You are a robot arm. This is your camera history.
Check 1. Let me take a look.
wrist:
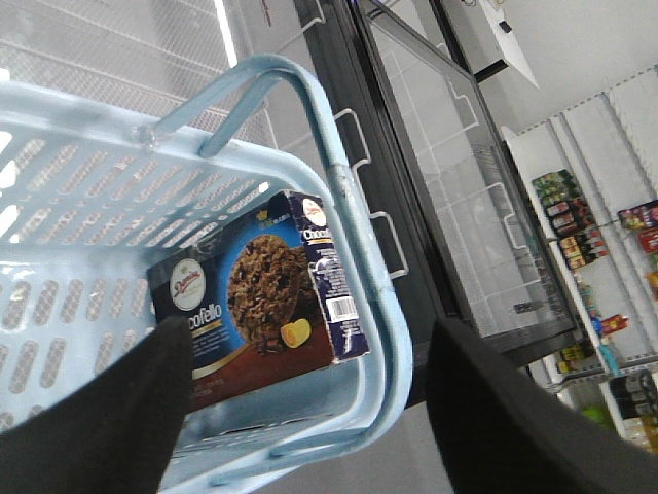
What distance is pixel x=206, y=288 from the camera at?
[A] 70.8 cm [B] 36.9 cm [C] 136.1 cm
B
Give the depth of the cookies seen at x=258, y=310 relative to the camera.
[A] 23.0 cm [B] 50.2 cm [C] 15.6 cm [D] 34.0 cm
D
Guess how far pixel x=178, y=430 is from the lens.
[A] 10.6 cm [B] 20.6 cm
A
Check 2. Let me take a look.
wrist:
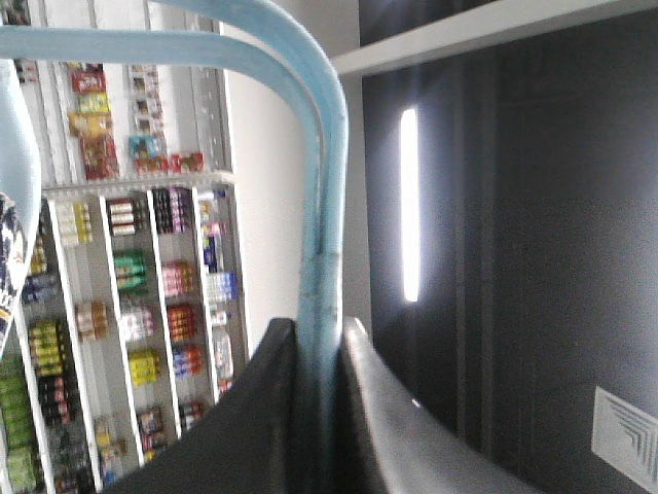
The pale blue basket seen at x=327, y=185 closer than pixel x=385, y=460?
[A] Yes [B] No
B
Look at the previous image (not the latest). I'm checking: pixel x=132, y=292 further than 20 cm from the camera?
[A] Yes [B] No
A
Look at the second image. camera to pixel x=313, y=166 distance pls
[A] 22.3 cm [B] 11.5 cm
B
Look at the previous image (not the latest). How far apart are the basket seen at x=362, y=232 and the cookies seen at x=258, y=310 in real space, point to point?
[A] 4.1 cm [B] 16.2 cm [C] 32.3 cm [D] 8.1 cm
B
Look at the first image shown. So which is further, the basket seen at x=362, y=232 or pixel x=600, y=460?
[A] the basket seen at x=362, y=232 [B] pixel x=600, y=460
A
